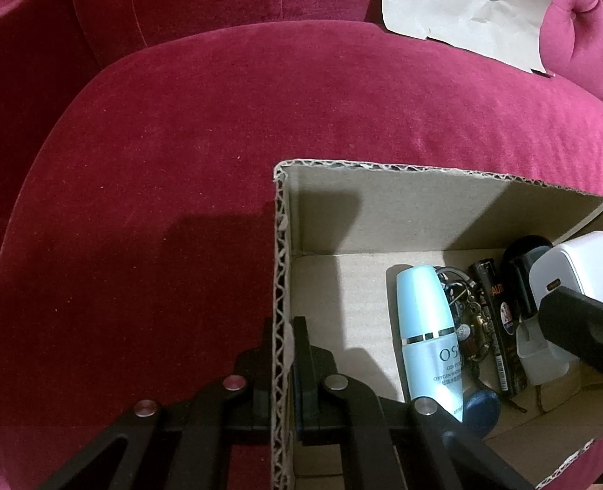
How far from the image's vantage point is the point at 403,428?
6.4 centimetres

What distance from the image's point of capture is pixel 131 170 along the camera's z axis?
0.172 m

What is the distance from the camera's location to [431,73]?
22.2 centimetres

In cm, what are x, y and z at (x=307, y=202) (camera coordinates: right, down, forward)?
(0.2, -1.6, 10.5)

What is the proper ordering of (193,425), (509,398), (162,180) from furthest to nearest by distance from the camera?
(162,180), (509,398), (193,425)

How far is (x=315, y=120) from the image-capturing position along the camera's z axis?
0.188m

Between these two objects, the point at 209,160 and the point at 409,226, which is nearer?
the point at 409,226

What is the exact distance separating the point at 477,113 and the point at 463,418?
0.780 feet

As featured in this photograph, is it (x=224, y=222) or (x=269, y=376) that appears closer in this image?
(x=269, y=376)

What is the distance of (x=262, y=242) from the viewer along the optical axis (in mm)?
149

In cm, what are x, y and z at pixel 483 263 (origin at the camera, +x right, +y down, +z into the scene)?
(10.2, 0.9, 13.6)

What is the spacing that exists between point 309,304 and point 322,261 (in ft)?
0.077

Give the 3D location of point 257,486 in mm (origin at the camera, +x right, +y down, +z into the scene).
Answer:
(-18, 113, 97)

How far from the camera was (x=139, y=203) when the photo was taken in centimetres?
16.0

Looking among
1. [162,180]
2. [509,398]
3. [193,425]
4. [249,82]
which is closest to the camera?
[193,425]

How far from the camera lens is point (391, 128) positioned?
187 millimetres

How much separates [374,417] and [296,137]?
166 mm

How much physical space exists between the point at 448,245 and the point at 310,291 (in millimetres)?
78

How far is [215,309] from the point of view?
0.134 m

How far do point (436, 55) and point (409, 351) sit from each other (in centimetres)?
30.4

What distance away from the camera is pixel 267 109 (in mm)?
193

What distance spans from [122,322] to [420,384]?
0.499ft

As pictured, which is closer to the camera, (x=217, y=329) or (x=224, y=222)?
(x=217, y=329)
